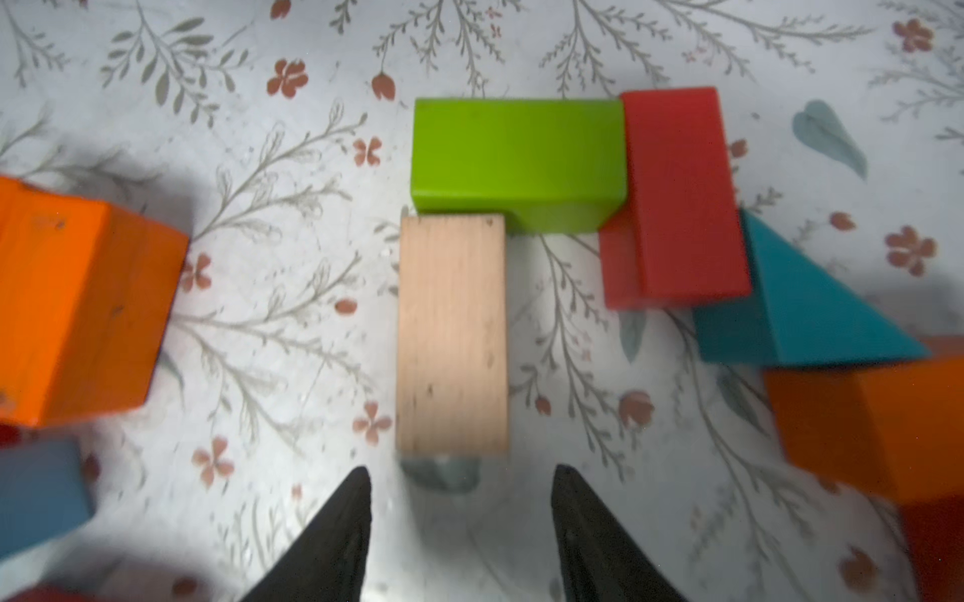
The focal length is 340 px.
**Question:** Find: distance between gripper tips and the teal wedge @ (814, 312). Measure in cm.
**Answer:** 10.1 cm

**Question:** how much do we shift the wrist sideways to center the fingers on the green block @ (515, 156)
Measure in cm.
**Answer:** 1.3 cm right

**Question:** how far left or right do the fingers have to go to be in line with the red block @ (679, 191)
Measure in cm.
**Answer:** 5.8 cm right

**Question:** Guess how far the tan block @ (450, 334) is from the lens. Measure in cm.
**Answer:** 8.8 cm

**Question:** Sideways adjustment for the tan block @ (450, 334)? Measure in cm.
**Answer:** 0.5 cm left

**Question:** What depth does the camera see the green block @ (515, 156) at? Measure in cm.
**Answer:** 9.5 cm

**Question:** How big a vertical shift, in the end effector's frame, aims the gripper at the tan block @ (450, 334)? Measure in cm.
**Answer:** 4.0 cm up

**Question:** How deep is the red block @ (679, 191) relative to the fingertips, in the gripper's pointing direction? Measure in cm.
**Answer:** 3.3 cm

